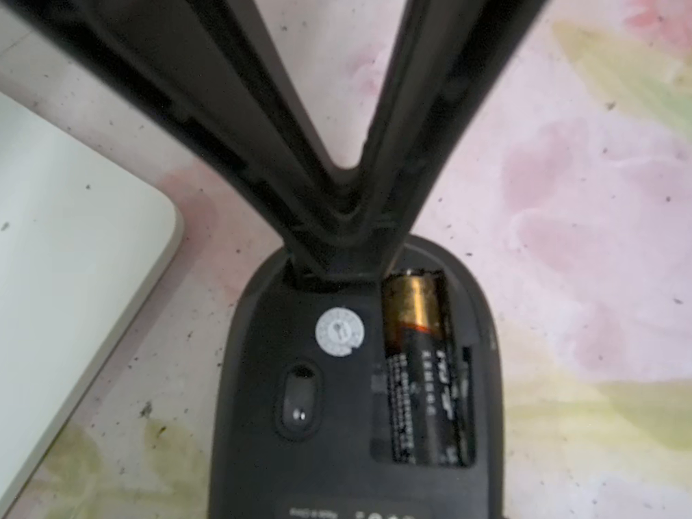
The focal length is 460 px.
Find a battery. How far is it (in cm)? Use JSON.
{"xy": [415, 310], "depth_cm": 9.7}
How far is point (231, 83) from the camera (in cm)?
6.8
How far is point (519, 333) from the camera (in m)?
0.124
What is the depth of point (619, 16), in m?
0.142
